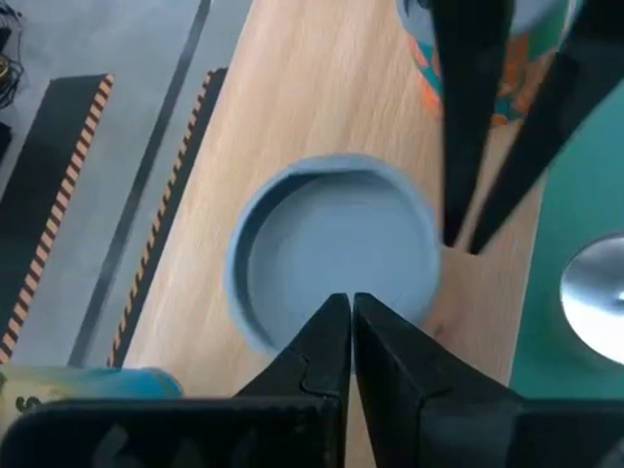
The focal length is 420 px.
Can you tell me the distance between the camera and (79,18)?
7.167ft

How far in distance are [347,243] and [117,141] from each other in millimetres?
1892

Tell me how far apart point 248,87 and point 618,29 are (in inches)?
8.43

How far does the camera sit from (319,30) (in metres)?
0.26

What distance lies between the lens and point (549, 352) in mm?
283

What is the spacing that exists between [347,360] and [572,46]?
3.19 inches

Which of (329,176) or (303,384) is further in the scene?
(329,176)

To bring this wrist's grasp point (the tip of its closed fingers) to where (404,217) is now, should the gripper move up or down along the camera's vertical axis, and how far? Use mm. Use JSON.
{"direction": "up", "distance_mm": 25}

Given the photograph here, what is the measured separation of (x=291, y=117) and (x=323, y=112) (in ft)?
0.06

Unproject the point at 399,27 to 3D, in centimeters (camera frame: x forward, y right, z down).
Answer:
(23.4, 4.9, -11.4)

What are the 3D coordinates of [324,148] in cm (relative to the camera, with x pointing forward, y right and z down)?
(23.0, 0.7, -4.6)

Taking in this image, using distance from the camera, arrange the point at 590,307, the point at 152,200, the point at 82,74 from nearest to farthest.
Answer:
the point at 590,307
the point at 152,200
the point at 82,74

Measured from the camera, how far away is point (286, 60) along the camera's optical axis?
0.852 ft

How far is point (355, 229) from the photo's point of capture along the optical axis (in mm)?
127

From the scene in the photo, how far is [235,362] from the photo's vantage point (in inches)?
8.50

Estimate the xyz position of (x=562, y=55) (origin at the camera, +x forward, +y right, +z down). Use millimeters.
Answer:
(91, 54, -39)

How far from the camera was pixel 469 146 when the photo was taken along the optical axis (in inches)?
4.23

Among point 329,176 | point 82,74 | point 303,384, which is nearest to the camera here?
point 303,384

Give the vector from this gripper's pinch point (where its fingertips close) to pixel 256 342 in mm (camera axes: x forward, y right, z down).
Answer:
(14, -27, 12)

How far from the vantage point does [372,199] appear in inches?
4.98

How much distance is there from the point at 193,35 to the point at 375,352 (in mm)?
1974

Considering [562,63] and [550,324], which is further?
[550,324]

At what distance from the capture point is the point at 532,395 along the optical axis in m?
0.28

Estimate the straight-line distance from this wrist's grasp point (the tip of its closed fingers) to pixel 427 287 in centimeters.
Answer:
2.2

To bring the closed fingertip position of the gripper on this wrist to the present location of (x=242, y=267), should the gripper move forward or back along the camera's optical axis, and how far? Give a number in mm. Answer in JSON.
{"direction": "forward", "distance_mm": 26}

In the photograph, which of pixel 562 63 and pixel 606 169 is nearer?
pixel 562 63

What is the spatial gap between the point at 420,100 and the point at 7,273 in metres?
2.12
